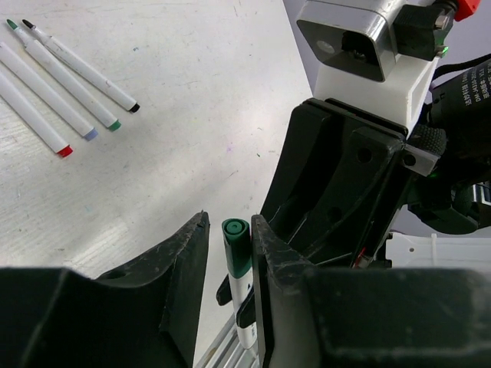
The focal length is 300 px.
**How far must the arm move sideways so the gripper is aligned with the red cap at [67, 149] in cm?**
Just about 13.9 centimeters to the left.

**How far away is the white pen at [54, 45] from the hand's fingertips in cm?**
Roughly 22.8 centimeters.

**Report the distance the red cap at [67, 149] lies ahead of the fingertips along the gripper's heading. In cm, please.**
Looks like 9.9 centimeters.

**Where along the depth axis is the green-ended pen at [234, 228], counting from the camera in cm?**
Roughly 13.4 centimeters.

